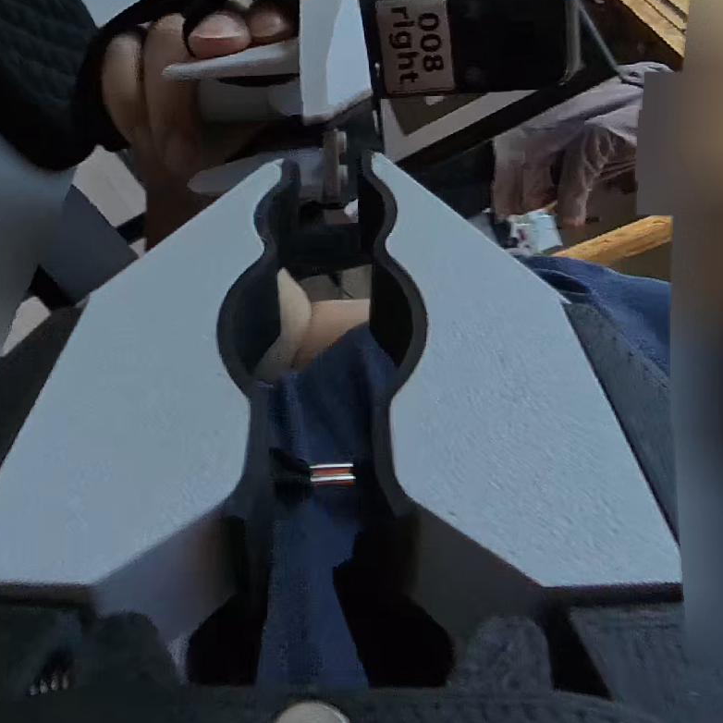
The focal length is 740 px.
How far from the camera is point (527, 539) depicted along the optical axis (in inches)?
2.84

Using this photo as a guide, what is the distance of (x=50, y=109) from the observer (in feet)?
0.99

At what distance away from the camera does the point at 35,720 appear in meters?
0.06

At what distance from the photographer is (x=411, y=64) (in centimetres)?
29.2

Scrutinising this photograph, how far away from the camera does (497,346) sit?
91 millimetres

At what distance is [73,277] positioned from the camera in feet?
1.35

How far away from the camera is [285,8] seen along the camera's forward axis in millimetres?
211

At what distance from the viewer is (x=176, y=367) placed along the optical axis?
87 mm
